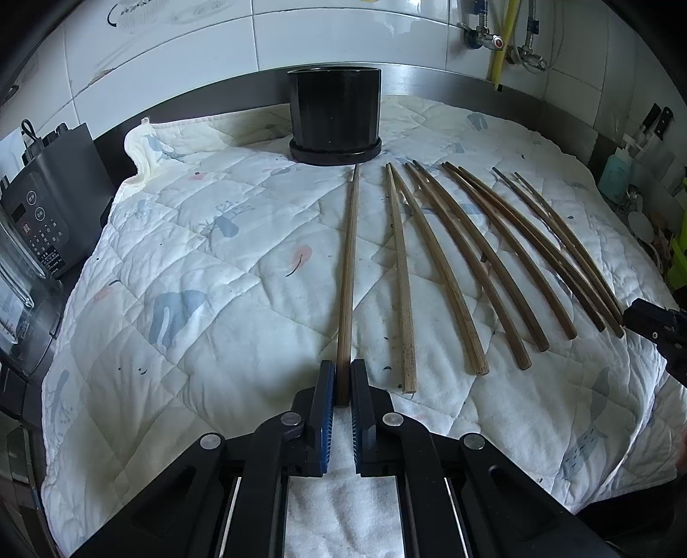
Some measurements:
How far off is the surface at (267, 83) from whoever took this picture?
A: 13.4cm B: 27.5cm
B: 27.5cm
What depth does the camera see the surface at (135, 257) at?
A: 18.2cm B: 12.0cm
A: 18.2cm
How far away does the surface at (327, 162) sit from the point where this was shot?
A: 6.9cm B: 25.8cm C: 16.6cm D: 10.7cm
B: 25.8cm
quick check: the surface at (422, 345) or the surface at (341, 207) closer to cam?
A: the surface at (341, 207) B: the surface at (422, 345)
B: the surface at (422, 345)
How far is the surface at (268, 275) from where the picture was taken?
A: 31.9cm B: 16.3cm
B: 16.3cm
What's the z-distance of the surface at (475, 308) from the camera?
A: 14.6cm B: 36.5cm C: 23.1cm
A: 14.6cm
